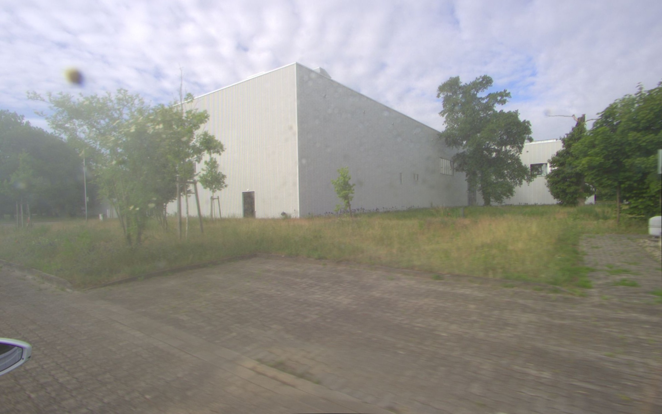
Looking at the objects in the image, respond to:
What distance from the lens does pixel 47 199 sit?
191ft

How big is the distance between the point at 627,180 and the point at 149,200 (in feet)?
56.9

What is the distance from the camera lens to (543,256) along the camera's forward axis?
8079 mm

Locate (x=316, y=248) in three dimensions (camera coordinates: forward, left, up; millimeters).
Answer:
(9194, 418, -909)

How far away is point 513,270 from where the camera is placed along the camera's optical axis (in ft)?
22.3

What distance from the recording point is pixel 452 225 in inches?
524

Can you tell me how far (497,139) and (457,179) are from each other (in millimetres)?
21382

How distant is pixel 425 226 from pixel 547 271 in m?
6.97

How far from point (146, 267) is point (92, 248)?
158 centimetres

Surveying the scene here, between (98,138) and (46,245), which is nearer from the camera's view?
(98,138)

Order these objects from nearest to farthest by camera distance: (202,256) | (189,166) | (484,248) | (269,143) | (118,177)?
(118,177), (202,256), (484,248), (189,166), (269,143)

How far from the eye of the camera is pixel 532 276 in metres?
6.36

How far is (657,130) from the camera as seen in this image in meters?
12.1

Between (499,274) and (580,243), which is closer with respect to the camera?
(499,274)

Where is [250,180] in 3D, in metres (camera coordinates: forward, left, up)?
(36.37, 8.72, 3.33)

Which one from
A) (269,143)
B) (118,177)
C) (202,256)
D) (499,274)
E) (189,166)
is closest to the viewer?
(499,274)

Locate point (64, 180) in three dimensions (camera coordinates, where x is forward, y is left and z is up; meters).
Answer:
(51.29, 40.43, 4.74)

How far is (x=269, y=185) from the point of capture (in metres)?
34.6

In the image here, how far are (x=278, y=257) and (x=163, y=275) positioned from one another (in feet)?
9.15

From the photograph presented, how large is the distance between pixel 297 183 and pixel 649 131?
2503 centimetres

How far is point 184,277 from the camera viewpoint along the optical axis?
7234 mm

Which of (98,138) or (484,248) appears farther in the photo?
(484,248)

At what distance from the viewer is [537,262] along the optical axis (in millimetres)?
7386
